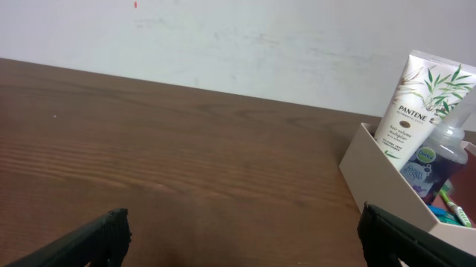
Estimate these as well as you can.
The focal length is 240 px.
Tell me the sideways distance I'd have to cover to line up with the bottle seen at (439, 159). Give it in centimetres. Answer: Should be 27.8 cm right.
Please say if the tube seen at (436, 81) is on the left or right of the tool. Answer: For the tube seen at (436, 81), it's right.
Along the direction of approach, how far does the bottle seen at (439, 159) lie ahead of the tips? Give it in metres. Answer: Approx. 0.213 m.
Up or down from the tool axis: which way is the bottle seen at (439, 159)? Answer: The gripper should go down.
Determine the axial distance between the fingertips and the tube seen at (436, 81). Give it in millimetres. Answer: About 210 mm, forward only.
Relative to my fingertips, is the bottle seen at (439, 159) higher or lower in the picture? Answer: The bottle seen at (439, 159) is higher in the picture.
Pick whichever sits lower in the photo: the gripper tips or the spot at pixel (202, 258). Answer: In the photo, the spot at pixel (202, 258) appears lower than the gripper tips.
